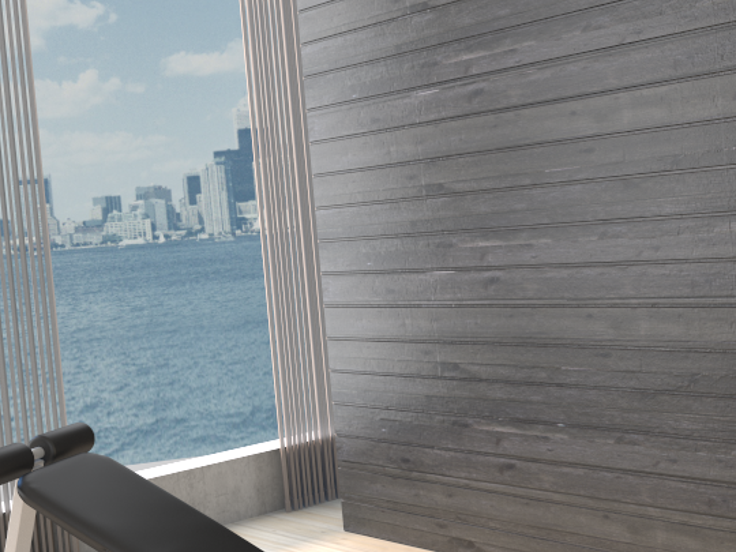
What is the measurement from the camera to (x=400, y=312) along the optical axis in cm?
435

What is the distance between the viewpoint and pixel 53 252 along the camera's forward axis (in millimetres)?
32972

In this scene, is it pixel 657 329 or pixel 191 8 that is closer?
pixel 657 329

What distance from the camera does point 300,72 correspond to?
522cm

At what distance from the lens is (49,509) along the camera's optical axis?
2751mm

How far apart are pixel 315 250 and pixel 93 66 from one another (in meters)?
29.1

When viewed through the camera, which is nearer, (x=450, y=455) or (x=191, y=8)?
(x=450, y=455)

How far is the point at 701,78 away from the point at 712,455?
1.05m

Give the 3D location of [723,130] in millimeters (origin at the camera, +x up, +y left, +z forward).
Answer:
(395, -961, 3215)

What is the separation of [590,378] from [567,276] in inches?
12.7

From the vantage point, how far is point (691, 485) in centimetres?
342

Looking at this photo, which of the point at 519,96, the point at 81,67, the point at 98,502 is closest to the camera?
the point at 98,502

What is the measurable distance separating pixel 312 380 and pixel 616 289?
1.98 metres

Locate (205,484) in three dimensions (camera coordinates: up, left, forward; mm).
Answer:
(-848, 660, 4988)

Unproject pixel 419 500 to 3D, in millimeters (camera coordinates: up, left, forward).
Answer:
(-811, -186, 4375)

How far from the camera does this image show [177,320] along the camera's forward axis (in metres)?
33.5

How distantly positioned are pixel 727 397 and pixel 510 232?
36.3 inches

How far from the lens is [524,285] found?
3.86 meters

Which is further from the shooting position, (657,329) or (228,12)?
(228,12)

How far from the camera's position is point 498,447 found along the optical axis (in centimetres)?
402

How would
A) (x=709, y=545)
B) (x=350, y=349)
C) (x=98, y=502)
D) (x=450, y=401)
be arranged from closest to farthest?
(x=98, y=502), (x=709, y=545), (x=450, y=401), (x=350, y=349)

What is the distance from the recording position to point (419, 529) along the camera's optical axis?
14.4 feet

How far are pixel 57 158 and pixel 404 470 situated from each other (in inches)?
1180
